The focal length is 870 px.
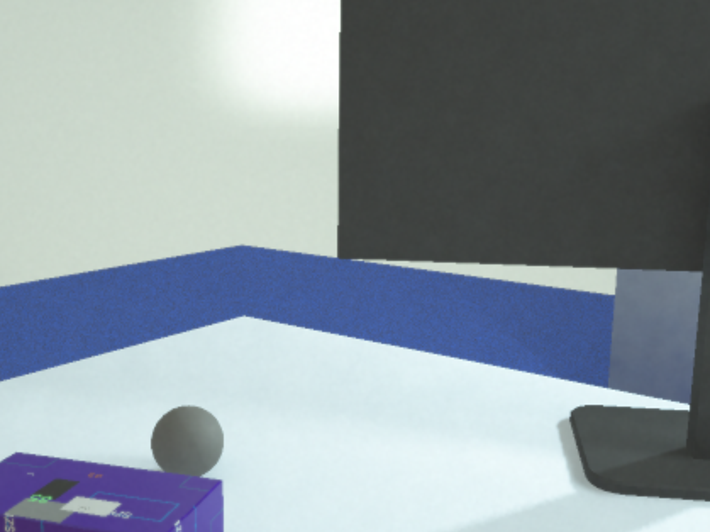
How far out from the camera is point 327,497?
60.7cm

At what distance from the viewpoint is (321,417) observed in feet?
2.51

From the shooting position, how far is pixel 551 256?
675 mm

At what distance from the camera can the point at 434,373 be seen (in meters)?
0.90

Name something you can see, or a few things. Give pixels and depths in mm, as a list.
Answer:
- monitor [707,117]: 641 mm
- ball [187,441]: 609 mm

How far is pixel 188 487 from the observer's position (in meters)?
0.44

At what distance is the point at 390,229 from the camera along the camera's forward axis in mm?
689
